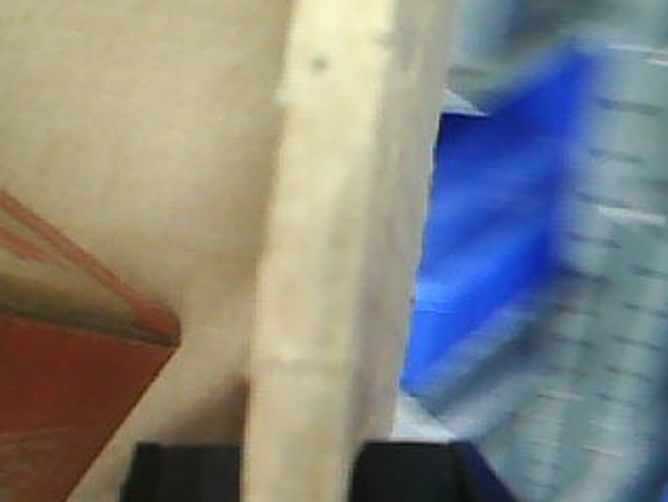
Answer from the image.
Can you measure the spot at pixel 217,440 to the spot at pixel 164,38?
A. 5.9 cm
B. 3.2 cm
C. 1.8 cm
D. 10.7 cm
D.
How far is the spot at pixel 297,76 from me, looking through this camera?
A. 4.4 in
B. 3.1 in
B.
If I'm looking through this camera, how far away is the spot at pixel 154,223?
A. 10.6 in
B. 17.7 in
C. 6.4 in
A.
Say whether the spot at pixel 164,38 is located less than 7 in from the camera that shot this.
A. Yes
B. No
B.
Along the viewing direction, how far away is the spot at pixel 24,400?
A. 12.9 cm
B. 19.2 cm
B.
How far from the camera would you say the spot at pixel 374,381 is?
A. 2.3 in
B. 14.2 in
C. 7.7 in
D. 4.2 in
D.
